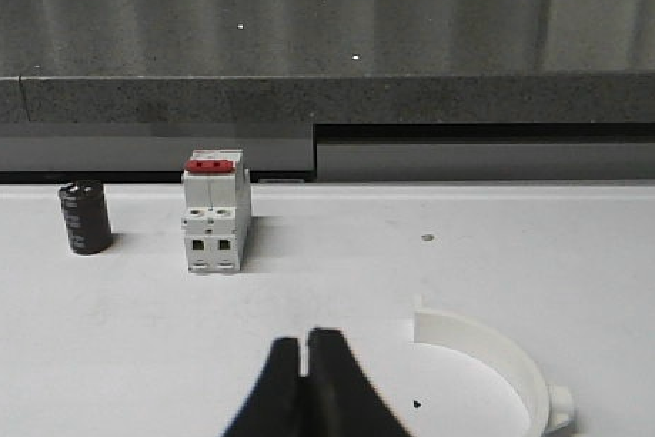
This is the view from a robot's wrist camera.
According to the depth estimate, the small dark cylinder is 0.486 metres from the camera.
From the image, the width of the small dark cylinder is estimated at 0.027 metres.
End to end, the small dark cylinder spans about 0.052 metres.
